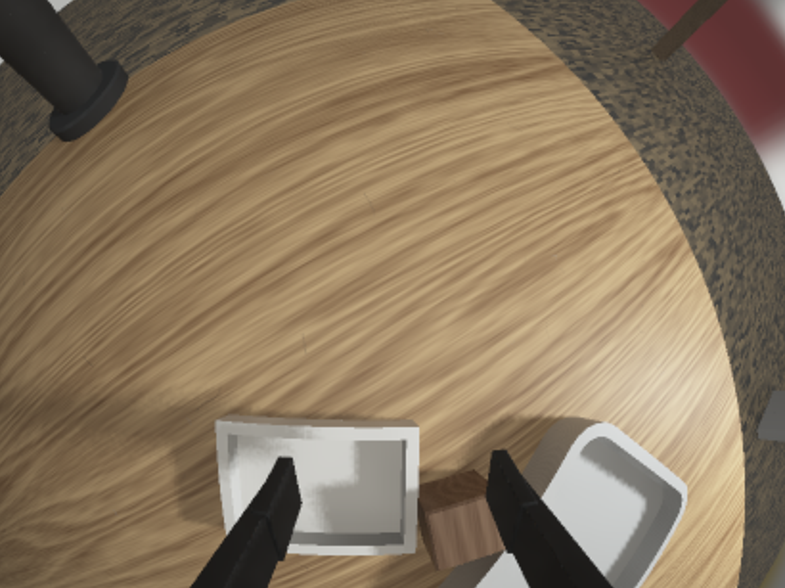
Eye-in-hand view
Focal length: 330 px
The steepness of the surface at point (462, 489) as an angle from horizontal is 90 degrees.
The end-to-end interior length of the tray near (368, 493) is 8.8 cm.
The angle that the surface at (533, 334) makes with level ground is 0 degrees.
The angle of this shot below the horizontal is 76 degrees.
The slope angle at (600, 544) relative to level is 0 degrees.
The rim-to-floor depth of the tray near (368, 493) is 1.4 cm.
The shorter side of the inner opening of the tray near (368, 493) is 5.9 cm.
